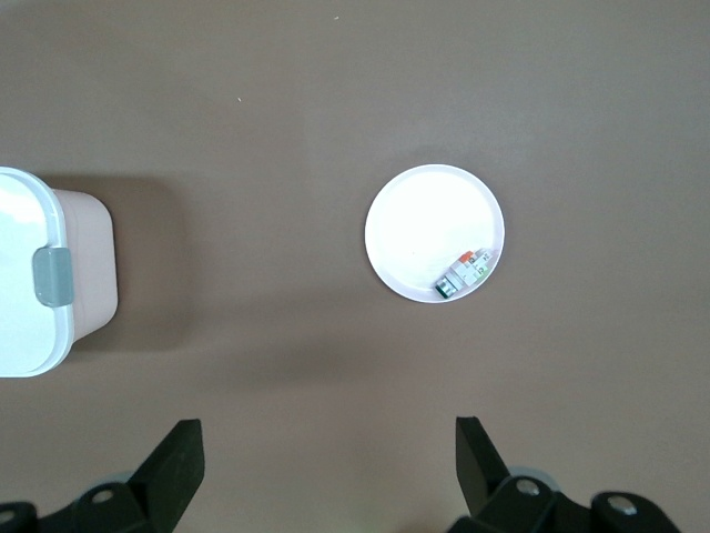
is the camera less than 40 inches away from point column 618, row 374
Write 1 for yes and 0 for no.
1
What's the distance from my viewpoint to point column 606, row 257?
22.8 inches
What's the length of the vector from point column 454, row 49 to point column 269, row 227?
13.4 inches
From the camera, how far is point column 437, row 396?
24.4 inches
